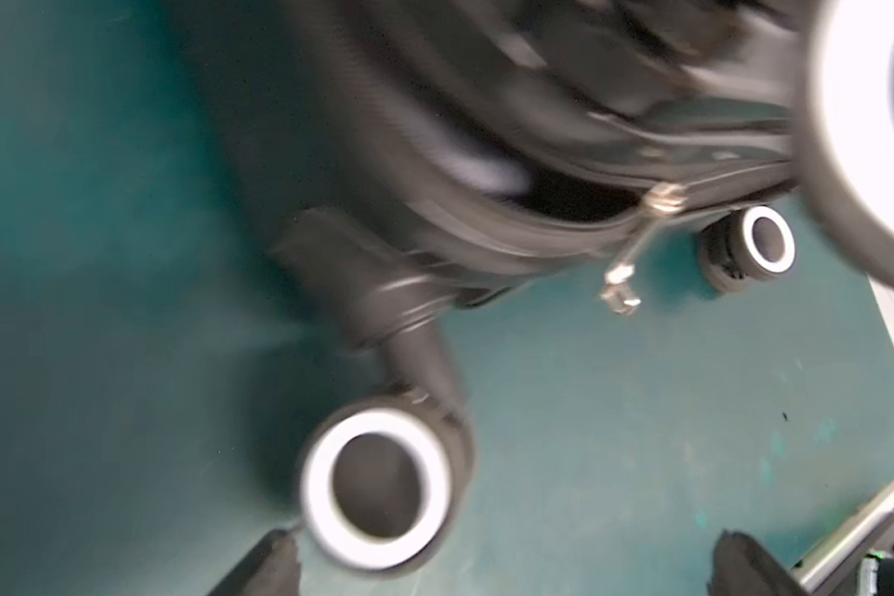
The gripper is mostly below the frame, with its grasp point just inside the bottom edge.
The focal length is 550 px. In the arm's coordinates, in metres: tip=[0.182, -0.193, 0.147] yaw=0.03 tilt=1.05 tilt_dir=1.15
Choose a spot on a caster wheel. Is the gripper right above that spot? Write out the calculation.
Caster wheel: pixel (749, 244)
Going straight down, the gripper lands at: (338, 558)
Gap right in the image: about 0.269 m
Gap up in the image: about 0.173 m
Image right, in the arm's axes = (cos(yaw), sin(yaw)) = (cos(0.03), sin(0.03)) = (1.000, 0.030)
Image up, in the arm's axes = (-sin(yaw), cos(yaw)) = (-0.030, 1.000)
Move = gap right * image right + gap up * image up = 0.269 * (1.000, 0.030) + 0.173 * (-0.030, 1.000) = (0.264, 0.181) m
Target = tip + move = (0.182, -0.193) + (0.264, 0.181) = (0.446, -0.012) m
Length of the move = sqrt(0.264^2 + 0.181^2) = 0.320 m
Lined up (within 0.02 m)? 0.320 >= 0.02, so no
